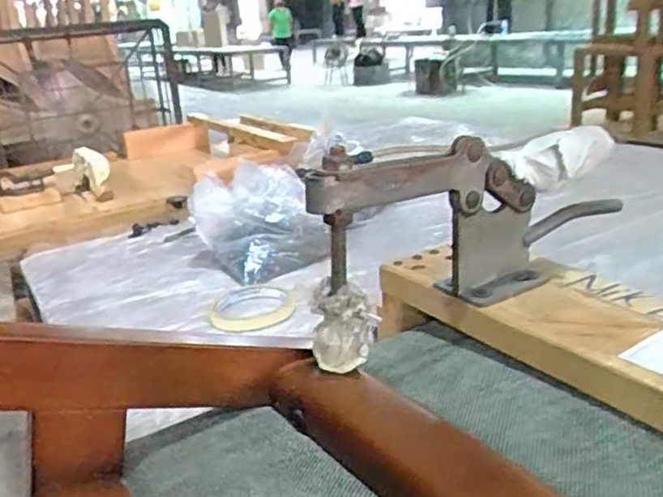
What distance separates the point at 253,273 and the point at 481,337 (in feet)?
1.287

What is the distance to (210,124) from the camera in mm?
1490

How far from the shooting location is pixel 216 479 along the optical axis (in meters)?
0.327

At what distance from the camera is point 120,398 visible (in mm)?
346

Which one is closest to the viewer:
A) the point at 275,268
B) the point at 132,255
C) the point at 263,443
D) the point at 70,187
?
the point at 263,443

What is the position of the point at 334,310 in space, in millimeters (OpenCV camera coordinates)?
(2, 37, 375)

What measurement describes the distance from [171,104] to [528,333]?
7.603 feet

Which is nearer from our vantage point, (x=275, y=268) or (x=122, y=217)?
(x=275, y=268)

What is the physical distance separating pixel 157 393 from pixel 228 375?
0.042 m

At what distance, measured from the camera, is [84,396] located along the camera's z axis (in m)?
0.336

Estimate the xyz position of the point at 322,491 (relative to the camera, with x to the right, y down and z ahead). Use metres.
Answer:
(-0.004, 0.118, 0.306)

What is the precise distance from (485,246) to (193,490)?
24.9 centimetres

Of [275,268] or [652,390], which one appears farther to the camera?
[275,268]

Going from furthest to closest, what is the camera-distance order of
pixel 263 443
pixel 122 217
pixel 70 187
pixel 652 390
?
1. pixel 70 187
2. pixel 122 217
3. pixel 263 443
4. pixel 652 390

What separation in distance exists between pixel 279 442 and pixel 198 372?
0.202 ft

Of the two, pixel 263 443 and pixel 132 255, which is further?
pixel 132 255

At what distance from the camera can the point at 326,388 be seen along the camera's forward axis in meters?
0.369

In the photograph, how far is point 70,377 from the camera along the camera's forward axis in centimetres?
32.8

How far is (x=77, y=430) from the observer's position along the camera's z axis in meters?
0.340

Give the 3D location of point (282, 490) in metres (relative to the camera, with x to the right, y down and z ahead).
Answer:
(-0.024, 0.119, 0.310)

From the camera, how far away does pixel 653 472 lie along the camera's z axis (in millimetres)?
297

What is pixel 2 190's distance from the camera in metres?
1.148

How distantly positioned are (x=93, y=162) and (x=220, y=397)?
93.7cm
